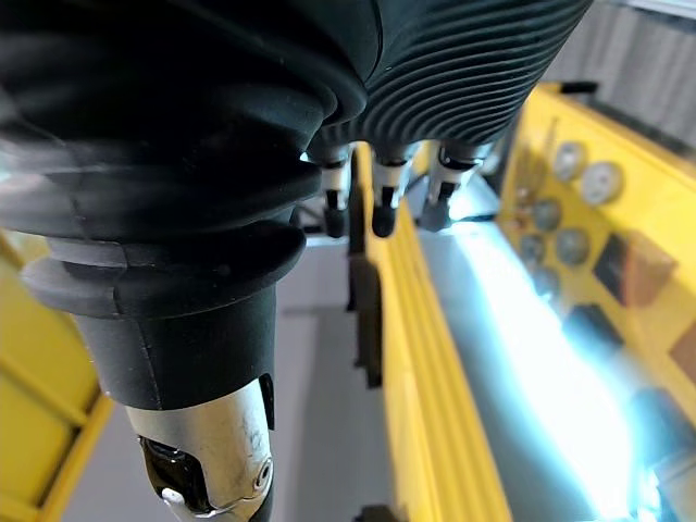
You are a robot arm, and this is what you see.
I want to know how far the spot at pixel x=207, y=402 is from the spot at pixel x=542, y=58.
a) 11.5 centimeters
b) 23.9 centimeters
a) 11.5 centimeters
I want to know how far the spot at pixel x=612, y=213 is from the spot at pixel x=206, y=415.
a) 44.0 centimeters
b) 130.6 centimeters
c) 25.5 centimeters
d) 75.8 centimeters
d) 75.8 centimeters
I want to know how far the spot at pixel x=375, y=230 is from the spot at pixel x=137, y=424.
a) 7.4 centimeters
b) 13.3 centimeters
b) 13.3 centimeters
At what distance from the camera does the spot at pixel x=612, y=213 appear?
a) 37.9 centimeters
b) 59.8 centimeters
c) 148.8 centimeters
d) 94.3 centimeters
b) 59.8 centimeters
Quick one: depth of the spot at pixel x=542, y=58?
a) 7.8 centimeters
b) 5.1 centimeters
a) 7.8 centimeters
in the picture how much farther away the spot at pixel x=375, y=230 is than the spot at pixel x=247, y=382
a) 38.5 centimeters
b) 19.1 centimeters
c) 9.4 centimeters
c) 9.4 centimeters
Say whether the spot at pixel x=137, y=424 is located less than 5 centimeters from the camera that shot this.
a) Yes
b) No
b) No
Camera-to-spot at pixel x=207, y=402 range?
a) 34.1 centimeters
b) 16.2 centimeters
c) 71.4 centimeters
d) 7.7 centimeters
d) 7.7 centimeters
